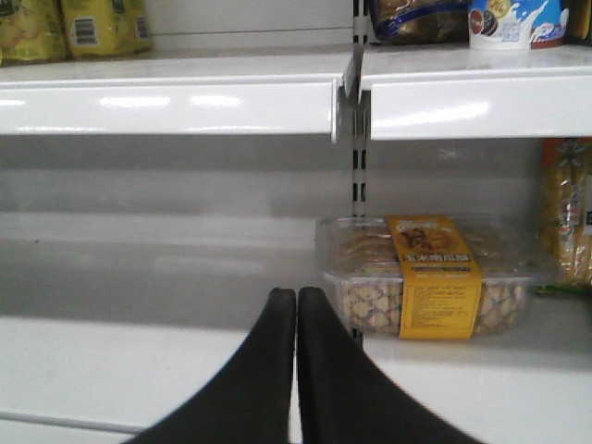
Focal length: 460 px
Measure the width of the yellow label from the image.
Approximately 72 mm.
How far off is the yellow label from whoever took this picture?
Looks like 437 mm.
